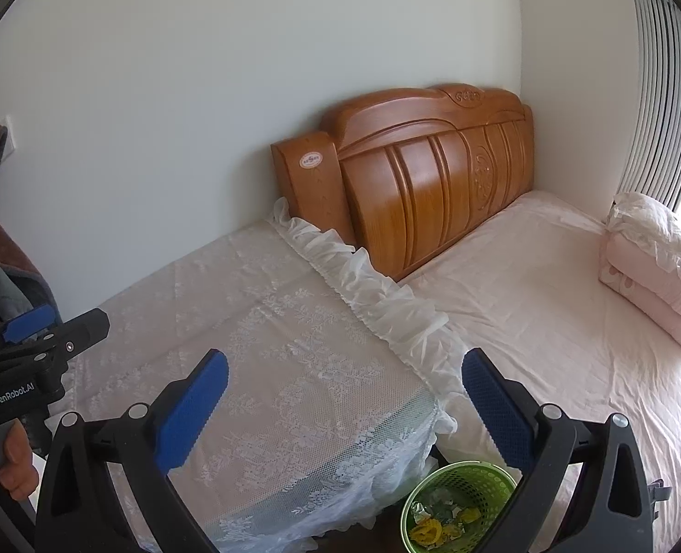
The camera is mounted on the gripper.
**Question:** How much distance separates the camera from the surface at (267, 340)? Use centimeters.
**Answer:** 42.5

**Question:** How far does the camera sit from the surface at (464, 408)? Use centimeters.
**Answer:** 58.7

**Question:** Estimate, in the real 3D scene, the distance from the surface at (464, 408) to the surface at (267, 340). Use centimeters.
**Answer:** 49.2

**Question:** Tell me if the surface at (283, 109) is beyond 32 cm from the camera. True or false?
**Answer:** true

